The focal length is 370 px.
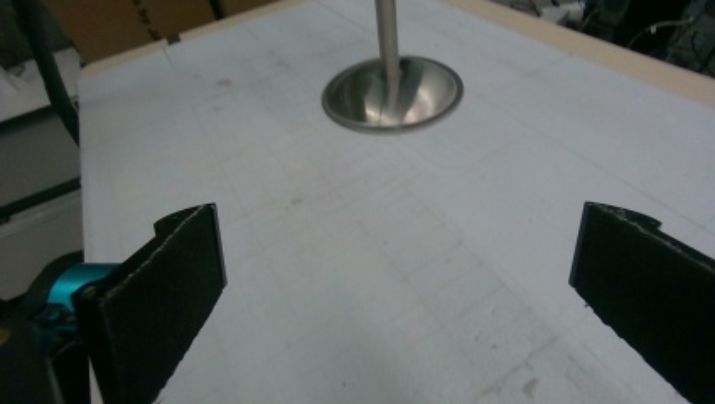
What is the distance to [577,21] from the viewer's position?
150.3 cm

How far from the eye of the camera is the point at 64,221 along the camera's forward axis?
1210mm

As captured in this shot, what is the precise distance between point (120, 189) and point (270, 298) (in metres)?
0.200

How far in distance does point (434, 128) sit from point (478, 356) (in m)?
0.205

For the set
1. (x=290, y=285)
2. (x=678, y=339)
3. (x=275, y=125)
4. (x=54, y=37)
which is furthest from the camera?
(x=54, y=37)

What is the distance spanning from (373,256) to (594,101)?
0.260 metres

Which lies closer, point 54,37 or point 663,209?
point 663,209

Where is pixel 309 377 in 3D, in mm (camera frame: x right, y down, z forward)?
(-27, 98, 201)

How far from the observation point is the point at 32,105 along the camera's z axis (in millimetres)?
1656

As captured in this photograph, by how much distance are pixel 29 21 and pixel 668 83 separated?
22.79 inches

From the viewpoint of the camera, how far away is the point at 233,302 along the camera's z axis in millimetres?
239

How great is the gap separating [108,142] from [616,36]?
5.405ft

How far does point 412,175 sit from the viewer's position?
29.8 cm

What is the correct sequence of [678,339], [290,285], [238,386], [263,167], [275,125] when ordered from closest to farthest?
[678,339], [238,386], [290,285], [263,167], [275,125]

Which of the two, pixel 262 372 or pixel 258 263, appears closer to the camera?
pixel 262 372

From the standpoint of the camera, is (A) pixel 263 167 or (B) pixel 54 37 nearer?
(A) pixel 263 167

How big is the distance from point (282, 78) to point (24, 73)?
7.449ft

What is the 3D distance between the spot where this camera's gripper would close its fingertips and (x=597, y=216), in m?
0.055

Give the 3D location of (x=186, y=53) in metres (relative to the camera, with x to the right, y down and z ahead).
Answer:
(-0.246, -0.213, 0.523)

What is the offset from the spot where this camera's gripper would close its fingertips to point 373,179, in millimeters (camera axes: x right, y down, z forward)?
(4, -25, 189)

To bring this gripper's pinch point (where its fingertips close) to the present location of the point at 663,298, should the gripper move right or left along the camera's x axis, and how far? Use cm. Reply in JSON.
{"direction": "right", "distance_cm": 4.7}

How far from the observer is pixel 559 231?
24.6cm

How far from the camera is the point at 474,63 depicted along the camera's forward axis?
1.339 ft

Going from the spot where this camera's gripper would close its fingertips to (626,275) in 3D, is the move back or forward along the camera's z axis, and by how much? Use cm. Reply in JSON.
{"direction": "back", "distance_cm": 4.0}

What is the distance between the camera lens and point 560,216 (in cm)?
25.4

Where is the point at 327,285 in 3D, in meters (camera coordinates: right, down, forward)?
(-0.019, 0.055, 0.239)

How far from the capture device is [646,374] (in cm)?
18.3
